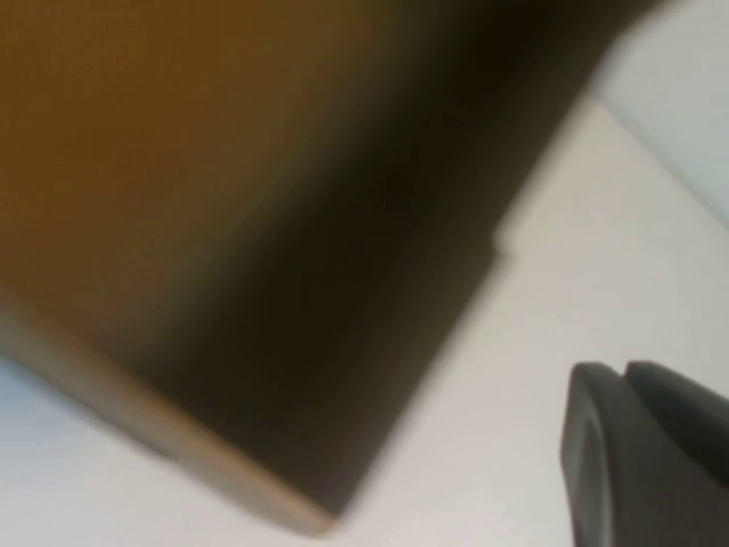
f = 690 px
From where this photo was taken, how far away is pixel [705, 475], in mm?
79 millimeters
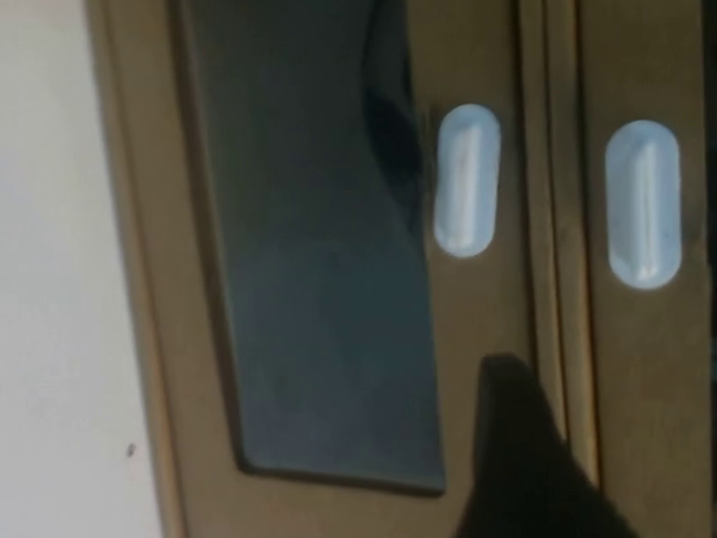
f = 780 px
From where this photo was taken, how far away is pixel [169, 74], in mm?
241 millimeters
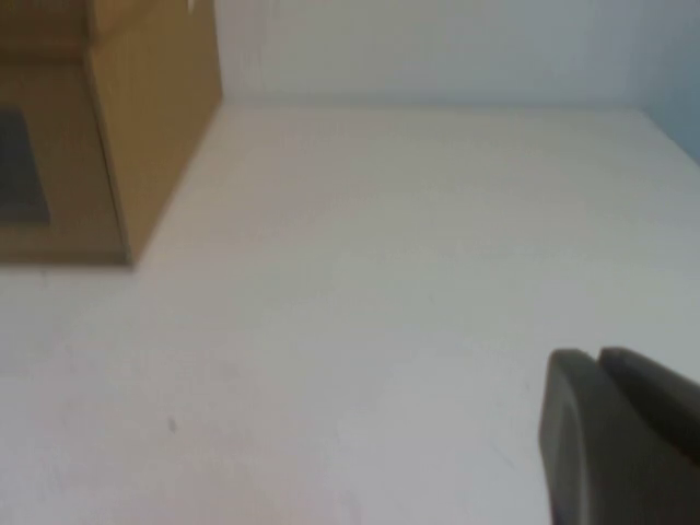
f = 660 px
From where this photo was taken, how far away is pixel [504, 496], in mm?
304 millimeters
